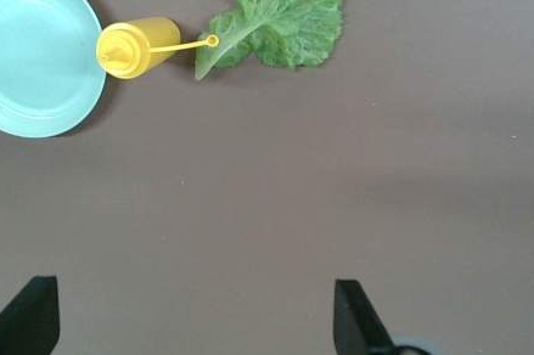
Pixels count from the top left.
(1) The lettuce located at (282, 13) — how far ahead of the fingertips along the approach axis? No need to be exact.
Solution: 34 cm.
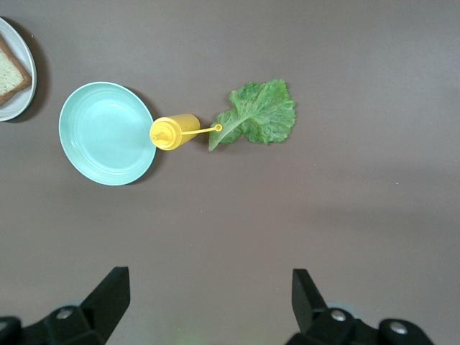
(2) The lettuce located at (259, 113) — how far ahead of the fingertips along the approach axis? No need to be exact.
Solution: 35 cm.
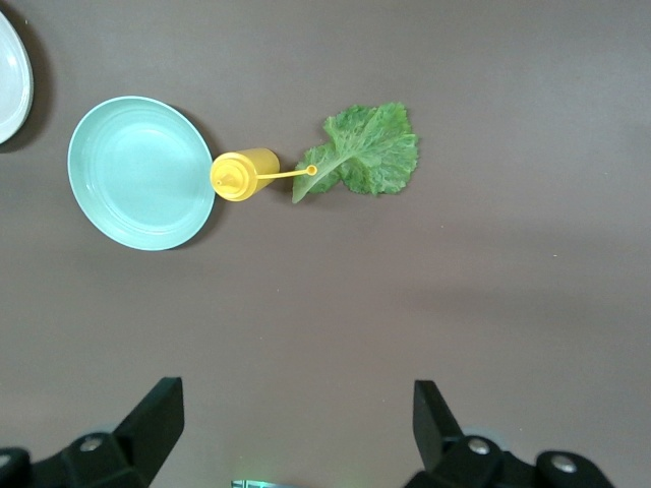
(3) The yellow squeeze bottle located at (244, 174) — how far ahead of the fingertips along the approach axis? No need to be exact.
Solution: 22 cm.
